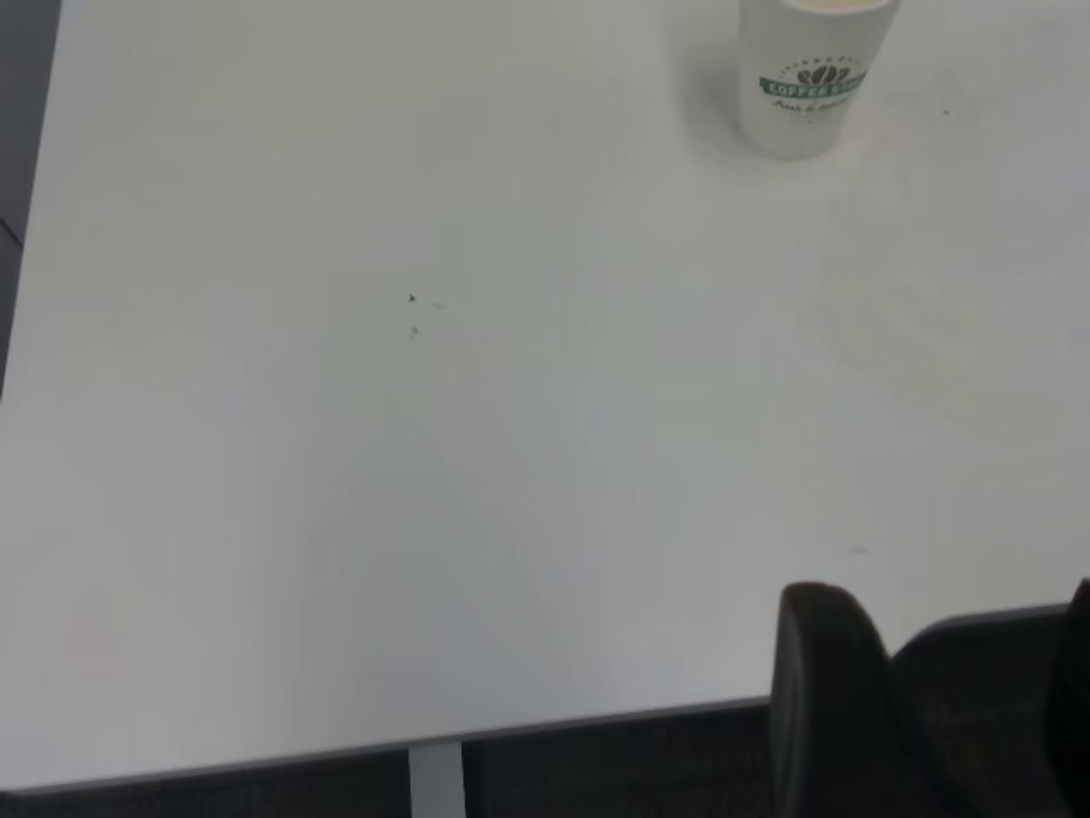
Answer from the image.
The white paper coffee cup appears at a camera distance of 52cm.
